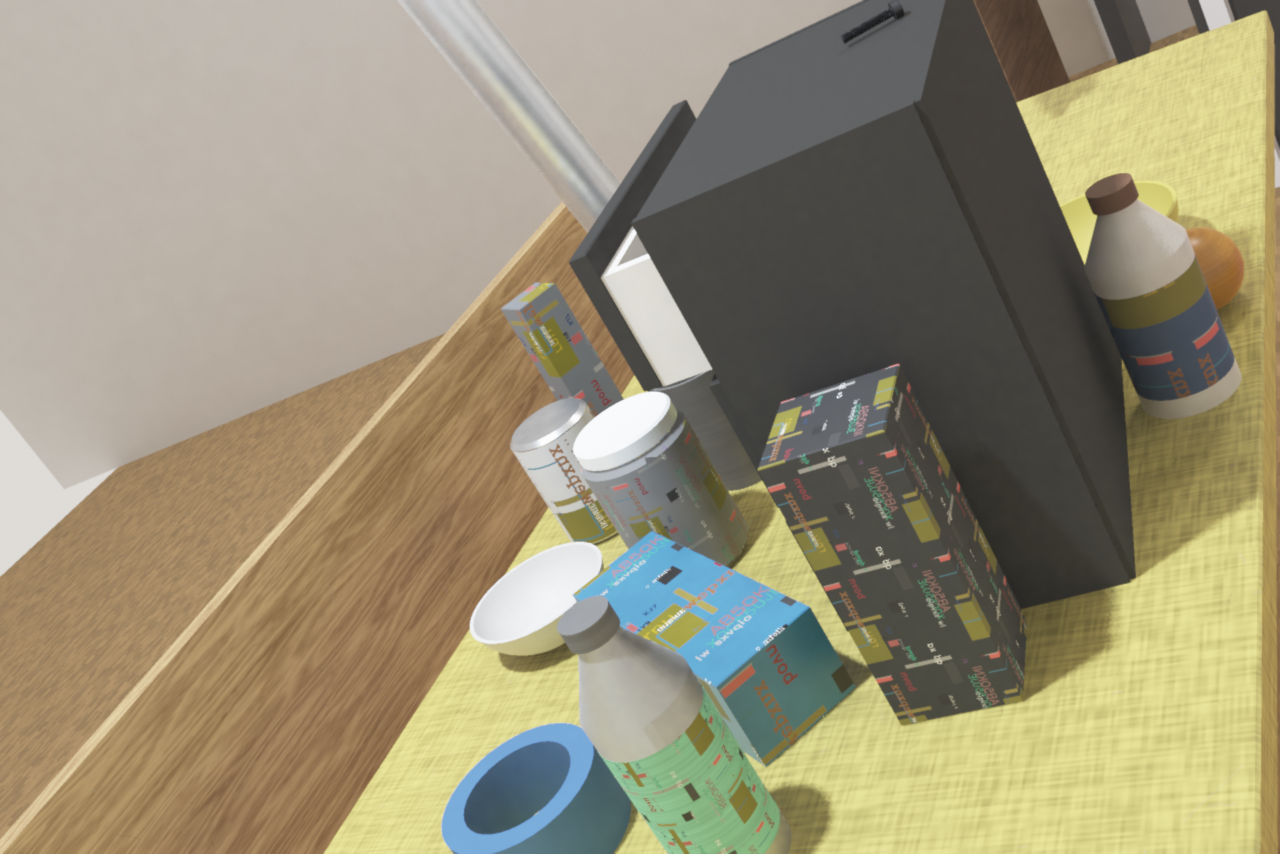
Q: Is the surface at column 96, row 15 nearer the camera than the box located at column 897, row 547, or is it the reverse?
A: the box located at column 897, row 547
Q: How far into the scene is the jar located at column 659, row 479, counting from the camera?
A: around 101.1 cm
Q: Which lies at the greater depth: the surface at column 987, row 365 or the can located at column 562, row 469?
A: the can located at column 562, row 469
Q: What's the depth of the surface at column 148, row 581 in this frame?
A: around 436.1 cm
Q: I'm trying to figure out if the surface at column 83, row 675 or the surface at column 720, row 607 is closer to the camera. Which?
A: the surface at column 720, row 607
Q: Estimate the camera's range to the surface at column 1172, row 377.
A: around 91.0 cm
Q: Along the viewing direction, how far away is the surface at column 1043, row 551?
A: around 81.6 cm
